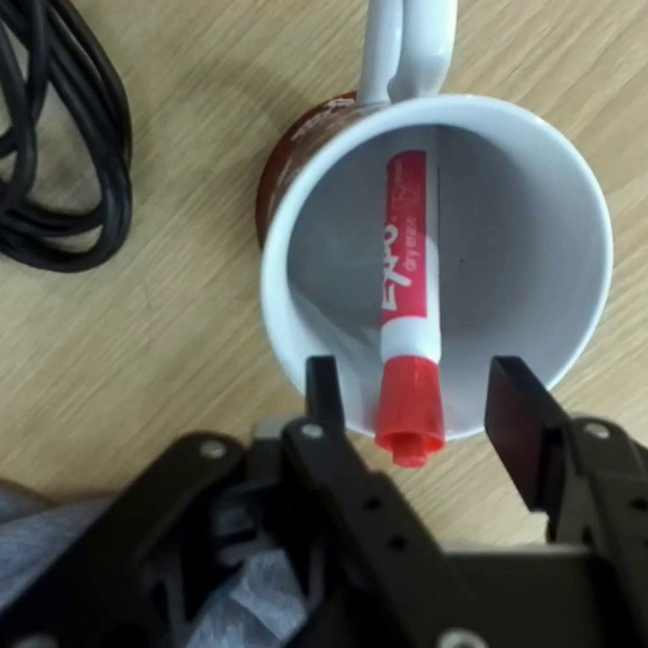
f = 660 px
**Question:** How far is the white handle located at (422, 54) from the slim red-and-white dry-erase marker located at (409, 262)? I need it in cm.
**Answer:** 5.4 cm

**Question:** Where along the depth axis is the white handle, counting from the camera? I need it in cm.
**Answer:** 15.5 cm

**Question:** Jaw opening for the slim red-and-white dry-erase marker? I need it in cm.
**Answer:** 1.5 cm

